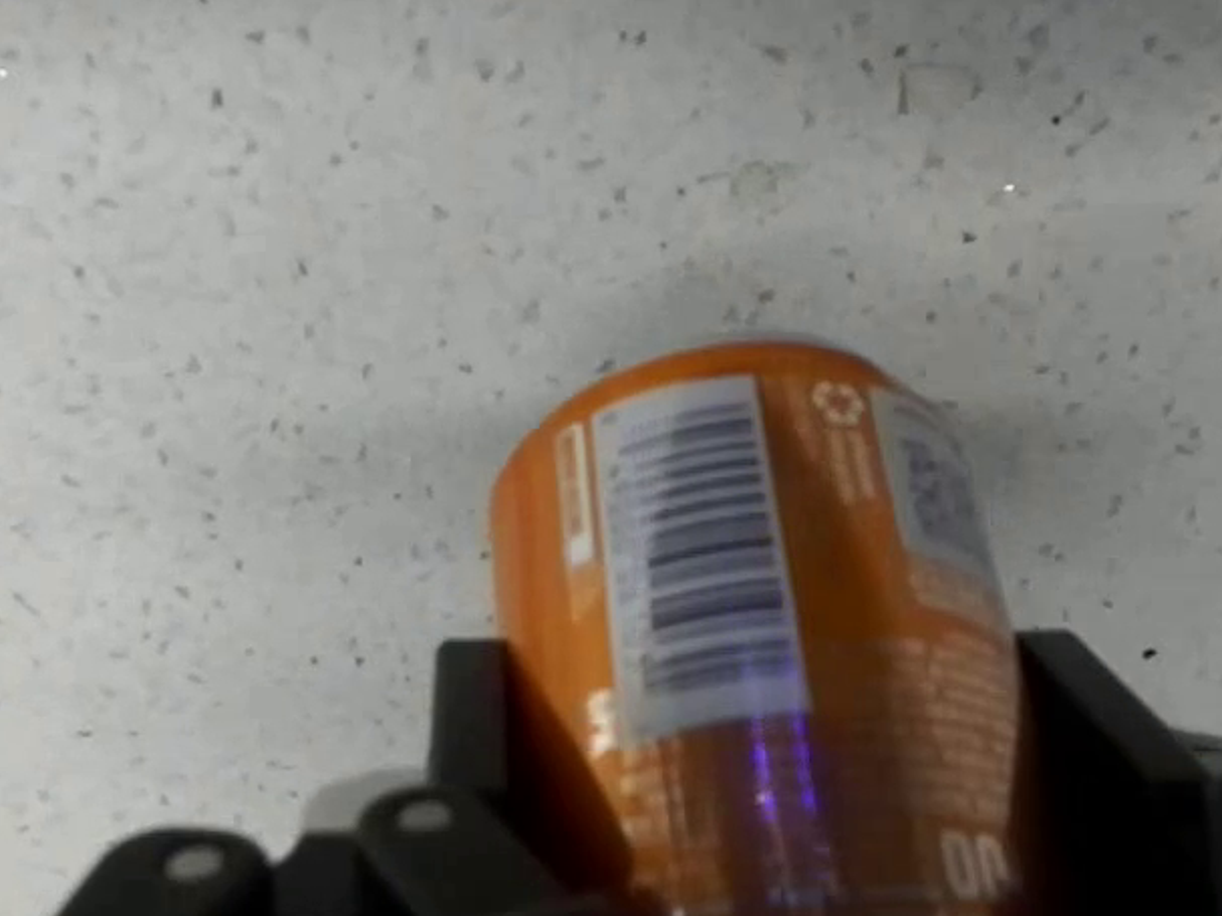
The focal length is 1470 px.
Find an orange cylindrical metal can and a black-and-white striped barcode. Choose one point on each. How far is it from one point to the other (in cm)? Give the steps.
Orange cylindrical metal can: at (757, 627), depth ≈ 13.9 cm
Black-and-white striped barcode: at (693, 556), depth ≈ 14.5 cm
Gap across the image ≈ 0.8 cm
Depth gap = 14.5 − 13.9 = 0.6 cm
Distance = √(gap across the image² + depth gap²) = √(0.8² + 0.6²) = 1.0 cm
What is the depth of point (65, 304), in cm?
23.2
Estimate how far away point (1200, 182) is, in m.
0.223
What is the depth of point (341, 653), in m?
0.280
